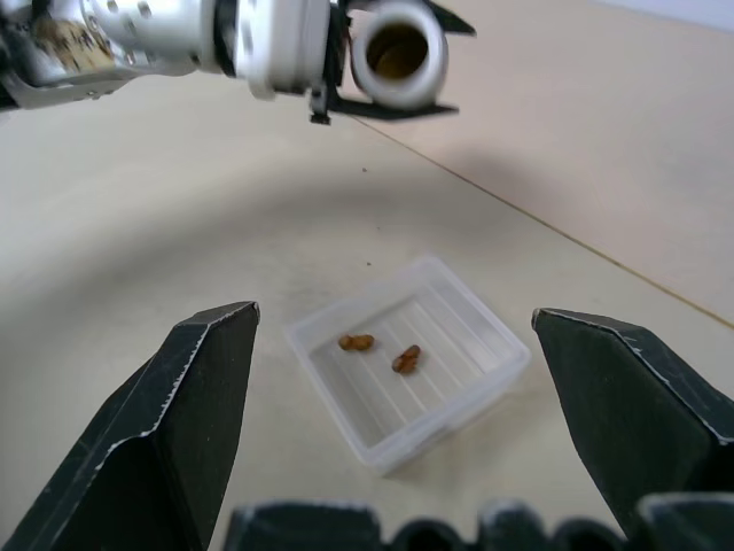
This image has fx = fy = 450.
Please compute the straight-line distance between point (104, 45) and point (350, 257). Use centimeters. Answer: 19.2 cm
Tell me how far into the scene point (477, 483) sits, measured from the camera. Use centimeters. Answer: 22.1 cm
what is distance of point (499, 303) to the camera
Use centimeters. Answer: 28.9 cm
